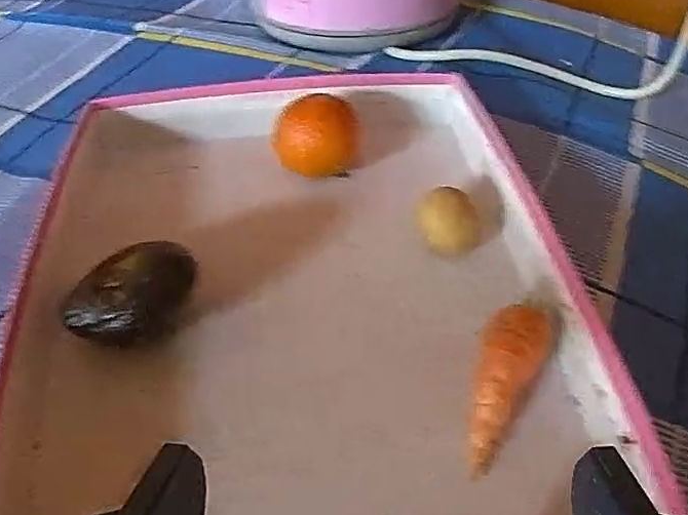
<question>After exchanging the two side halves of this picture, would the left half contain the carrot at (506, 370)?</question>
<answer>yes</answer>
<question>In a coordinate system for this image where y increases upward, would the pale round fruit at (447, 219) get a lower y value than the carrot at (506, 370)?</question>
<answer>no</answer>
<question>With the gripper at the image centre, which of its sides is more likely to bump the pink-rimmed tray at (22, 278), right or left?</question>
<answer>left</answer>
